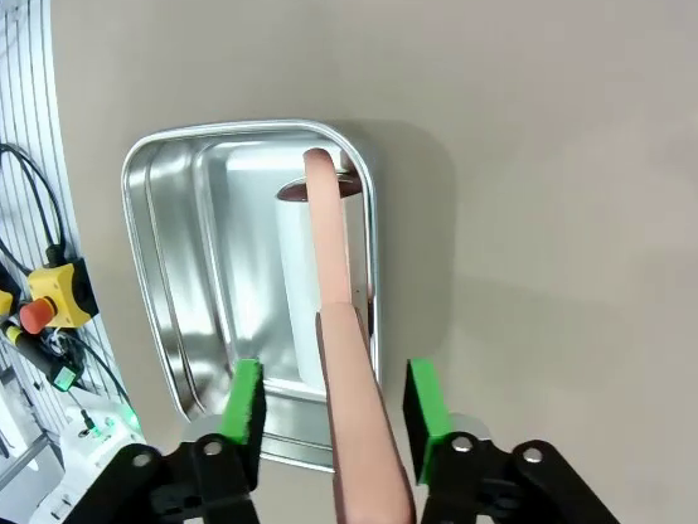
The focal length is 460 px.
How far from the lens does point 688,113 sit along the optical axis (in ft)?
0.545

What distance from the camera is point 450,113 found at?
20.5 centimetres

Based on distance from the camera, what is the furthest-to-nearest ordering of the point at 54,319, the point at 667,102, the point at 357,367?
1. the point at 54,319
2. the point at 667,102
3. the point at 357,367

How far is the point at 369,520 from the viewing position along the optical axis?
0.090 m

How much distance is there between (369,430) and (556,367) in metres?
0.164

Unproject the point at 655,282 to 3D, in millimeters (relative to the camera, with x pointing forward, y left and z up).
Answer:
(200, -159, -10)

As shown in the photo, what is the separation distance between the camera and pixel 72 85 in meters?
0.262

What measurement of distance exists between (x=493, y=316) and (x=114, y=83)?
269 millimetres

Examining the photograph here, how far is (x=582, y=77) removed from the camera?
0.179 metres

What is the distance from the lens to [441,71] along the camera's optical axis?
0.198 meters

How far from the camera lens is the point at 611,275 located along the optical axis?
0.207 meters

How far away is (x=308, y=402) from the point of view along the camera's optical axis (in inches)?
11.09

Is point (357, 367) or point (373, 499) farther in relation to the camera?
point (357, 367)

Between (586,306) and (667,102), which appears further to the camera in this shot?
(586,306)

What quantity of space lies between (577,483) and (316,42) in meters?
0.213

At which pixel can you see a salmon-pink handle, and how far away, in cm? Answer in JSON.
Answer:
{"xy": [343, 340], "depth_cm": 14.7}

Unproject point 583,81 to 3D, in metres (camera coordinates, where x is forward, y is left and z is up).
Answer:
(0.179, -0.107, 0.083)

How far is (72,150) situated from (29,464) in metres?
0.926
